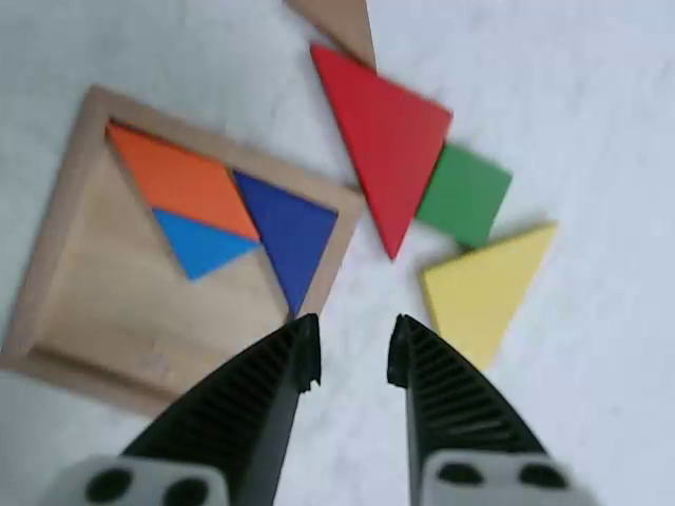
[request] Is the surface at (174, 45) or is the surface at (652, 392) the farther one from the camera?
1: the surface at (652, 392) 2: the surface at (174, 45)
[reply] 1
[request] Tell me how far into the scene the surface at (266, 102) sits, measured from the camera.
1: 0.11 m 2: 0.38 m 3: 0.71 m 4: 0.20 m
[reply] 4
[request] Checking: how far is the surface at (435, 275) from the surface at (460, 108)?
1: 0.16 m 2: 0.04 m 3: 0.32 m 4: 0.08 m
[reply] 4
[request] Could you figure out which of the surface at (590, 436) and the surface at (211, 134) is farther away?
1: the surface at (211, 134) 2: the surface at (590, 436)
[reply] 2
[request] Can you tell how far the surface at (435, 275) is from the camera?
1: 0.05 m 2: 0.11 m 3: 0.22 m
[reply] 3
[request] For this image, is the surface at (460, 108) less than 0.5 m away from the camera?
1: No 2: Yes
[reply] 2
